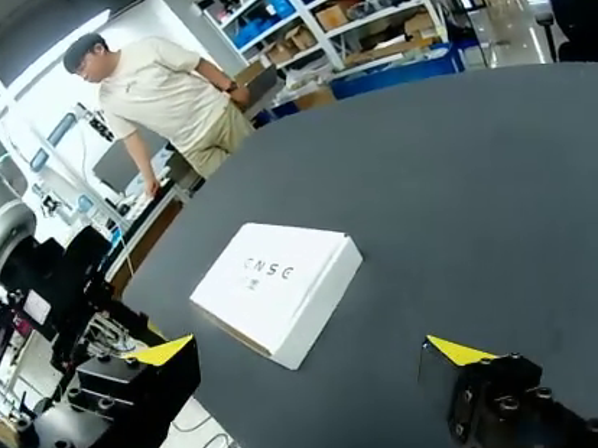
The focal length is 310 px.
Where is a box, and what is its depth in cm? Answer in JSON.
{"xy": [279, 288], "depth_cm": 29.8}
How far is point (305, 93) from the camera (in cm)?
273.6
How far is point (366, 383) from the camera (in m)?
0.227
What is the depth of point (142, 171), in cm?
134.0
